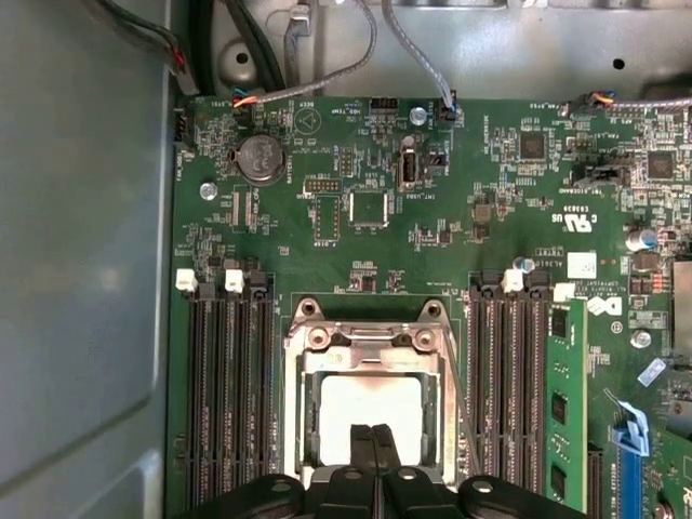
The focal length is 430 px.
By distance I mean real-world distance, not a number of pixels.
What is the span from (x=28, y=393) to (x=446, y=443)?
0.156 metres

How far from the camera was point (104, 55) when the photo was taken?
0.144m

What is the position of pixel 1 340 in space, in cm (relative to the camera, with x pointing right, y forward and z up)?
(-8.4, 10.2, -1.8)

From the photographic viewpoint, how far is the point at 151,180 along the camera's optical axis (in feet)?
0.589

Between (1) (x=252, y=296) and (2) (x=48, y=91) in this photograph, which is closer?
(2) (x=48, y=91)

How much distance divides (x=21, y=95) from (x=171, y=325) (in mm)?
109

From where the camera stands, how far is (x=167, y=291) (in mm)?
191

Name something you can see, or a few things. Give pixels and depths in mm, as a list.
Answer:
- green motherboard (358, 238): 192 mm
- cpu cover (367, 337): 184 mm
- green memory module (562, 415): 169 mm

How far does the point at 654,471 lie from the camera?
0.170 meters

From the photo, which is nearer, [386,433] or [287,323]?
[386,433]

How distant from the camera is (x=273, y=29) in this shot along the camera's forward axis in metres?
0.214

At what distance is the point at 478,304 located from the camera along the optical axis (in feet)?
0.610

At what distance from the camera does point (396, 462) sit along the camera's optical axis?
4.81 inches

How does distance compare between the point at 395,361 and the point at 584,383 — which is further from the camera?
the point at 395,361

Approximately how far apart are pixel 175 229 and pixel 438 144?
0.125 m

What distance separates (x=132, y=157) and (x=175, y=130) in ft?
0.099

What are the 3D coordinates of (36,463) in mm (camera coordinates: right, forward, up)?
(-84, 115, -54)

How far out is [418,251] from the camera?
0.630ft
